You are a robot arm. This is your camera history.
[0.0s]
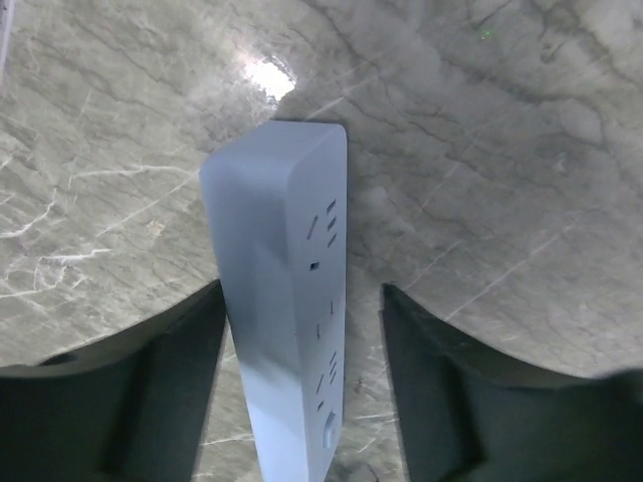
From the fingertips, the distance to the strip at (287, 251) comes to 4.9 cm.
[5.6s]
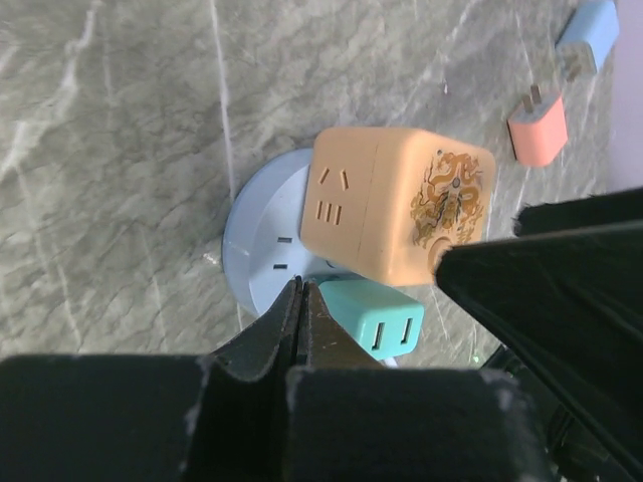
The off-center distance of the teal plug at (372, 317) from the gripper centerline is 2.7 cm right.
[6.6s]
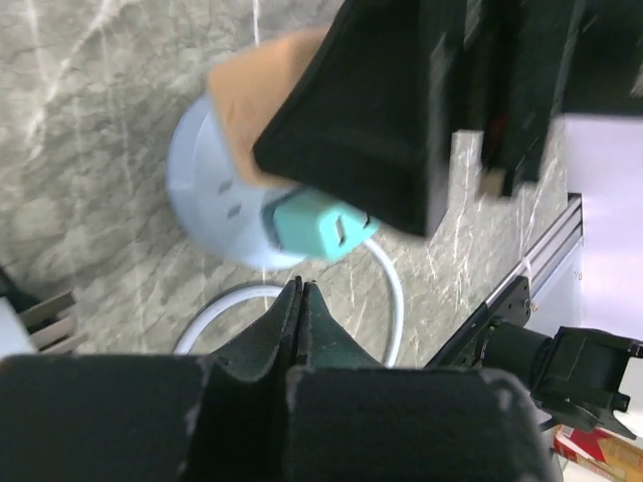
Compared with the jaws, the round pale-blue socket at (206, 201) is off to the left.
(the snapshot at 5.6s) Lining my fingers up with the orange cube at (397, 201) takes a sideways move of 3.2 cm right.
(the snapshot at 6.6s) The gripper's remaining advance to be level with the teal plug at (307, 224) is 3.6 cm.
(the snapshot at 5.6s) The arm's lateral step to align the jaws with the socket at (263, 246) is 1.9 cm left.
